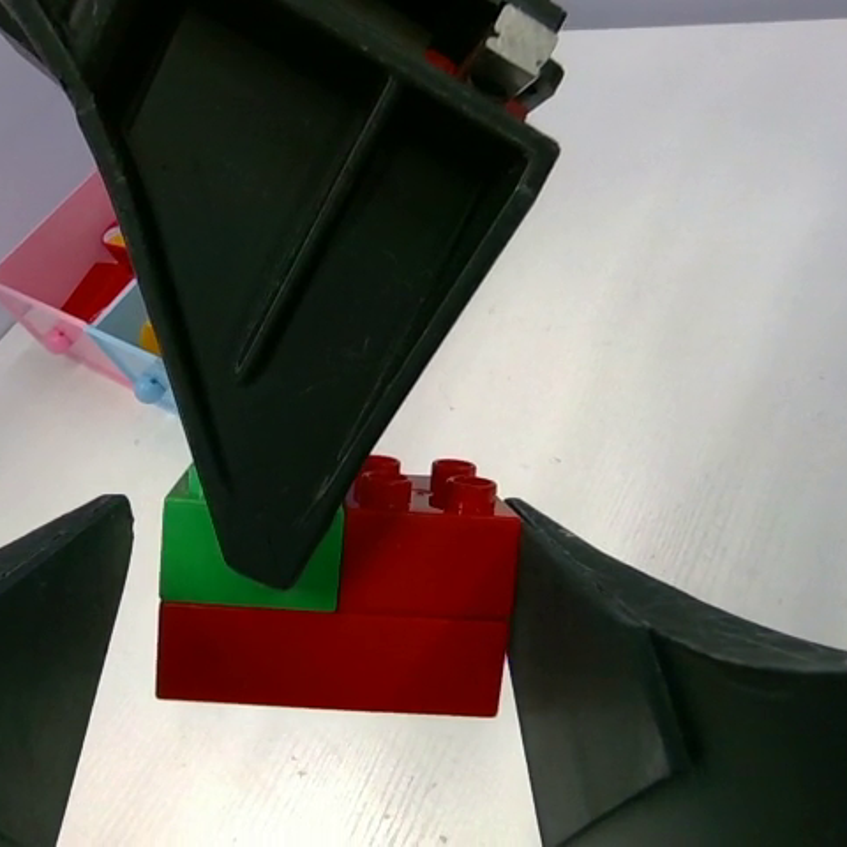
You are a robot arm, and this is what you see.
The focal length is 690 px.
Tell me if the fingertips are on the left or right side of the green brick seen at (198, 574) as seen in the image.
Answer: right
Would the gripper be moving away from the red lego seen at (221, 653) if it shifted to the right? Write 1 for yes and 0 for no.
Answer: 1
